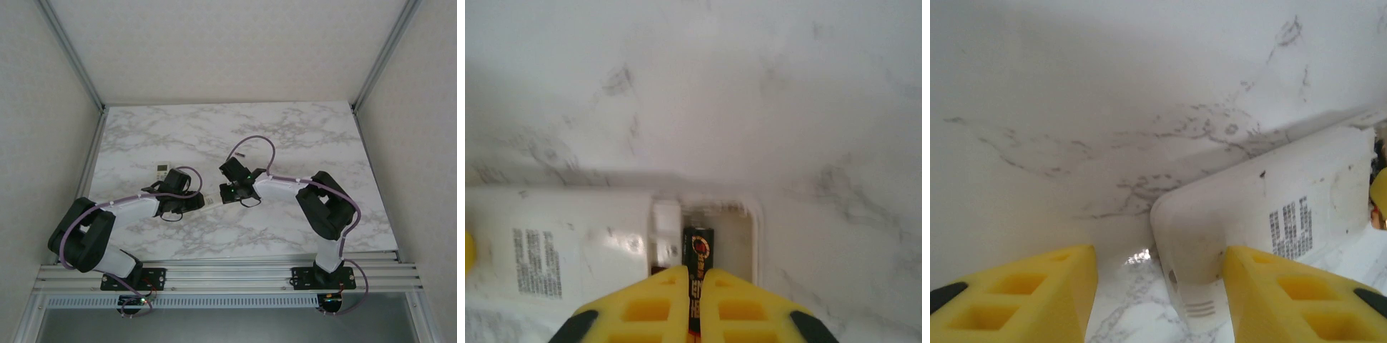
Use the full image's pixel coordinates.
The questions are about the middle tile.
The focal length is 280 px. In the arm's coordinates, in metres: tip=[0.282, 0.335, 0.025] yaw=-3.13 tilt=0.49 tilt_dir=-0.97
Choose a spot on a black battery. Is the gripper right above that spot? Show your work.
Black battery: pixel (697, 253)
Spot straight below the gripper: (705, 268)
Gap right in the image ≈ 0.000 m
Gap up in the image ≈ 0.009 m
Image right, in the arm's axes = (cos(yaw), sin(yaw)) = (cos(-3.13), sin(-3.13)) = (-1.000, -0.012)
Image up, in the arm's axes = (-sin(yaw), cos(yaw)) = (0.012, -1.000)
Move = gap right × image right + gap up × image up = 0.000 × (-1.000, -0.012) + 0.009 × (0.012, -1.000) = (0.000, -0.009) m
Goal = tip + move = (0.282, 0.335) + (0.000, -0.009) = (0.282, 0.326) m
Length of the move = √(0.000² + (-0.009)²) = 0.009 m
Lined up (within 0.02 m)? 0.009 < 0.02, so yes
